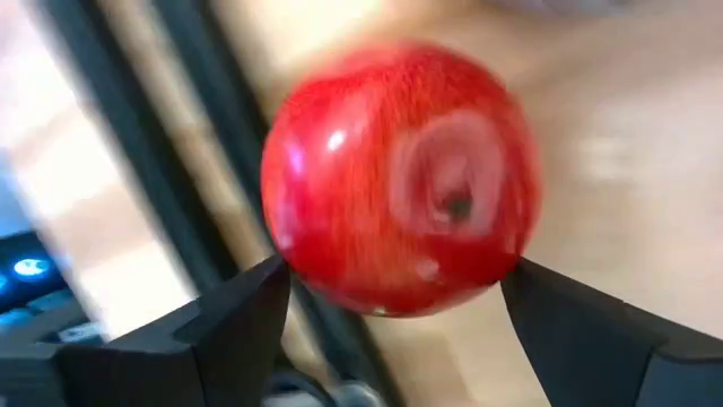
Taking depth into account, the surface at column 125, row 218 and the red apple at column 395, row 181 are 20 centimeters apart.
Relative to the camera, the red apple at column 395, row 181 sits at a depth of 8 centimeters.
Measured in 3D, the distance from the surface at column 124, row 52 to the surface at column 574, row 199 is 21 centimeters.
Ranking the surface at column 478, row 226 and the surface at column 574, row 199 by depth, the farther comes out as the surface at column 574, row 199.
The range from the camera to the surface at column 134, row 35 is 17 centimeters.
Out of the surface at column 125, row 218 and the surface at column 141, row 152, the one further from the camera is the surface at column 125, row 218.
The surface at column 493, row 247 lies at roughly 9 centimeters from the camera.
